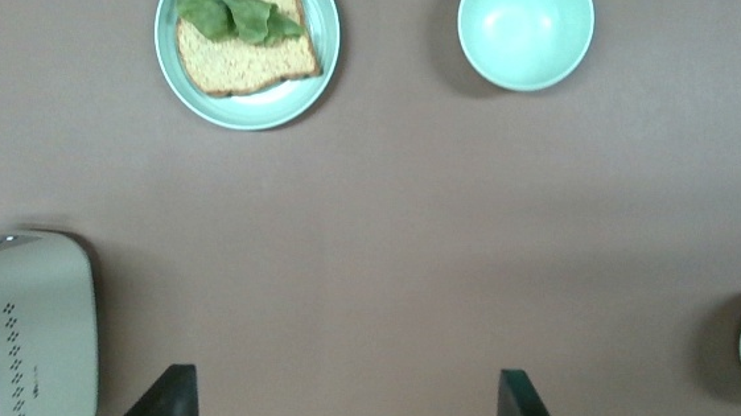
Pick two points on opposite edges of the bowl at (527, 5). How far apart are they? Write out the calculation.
True size ≈ 13.4 cm
Edge pixels: (457, 19), (593, 19)
Apparent size = 593 - 457 = 136 px
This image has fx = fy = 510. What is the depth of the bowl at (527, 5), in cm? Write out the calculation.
Depth = focal length × true size / apparent size = 510 × 13.4 / 136 = 50.2 cm
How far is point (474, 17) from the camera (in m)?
0.536
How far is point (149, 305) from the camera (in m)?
0.603
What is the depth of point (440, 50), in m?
0.563
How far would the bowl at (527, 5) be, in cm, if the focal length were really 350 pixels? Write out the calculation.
Depth = focal length × true size / apparent size = 350 × 13.4 / 136 = 34.5 cm
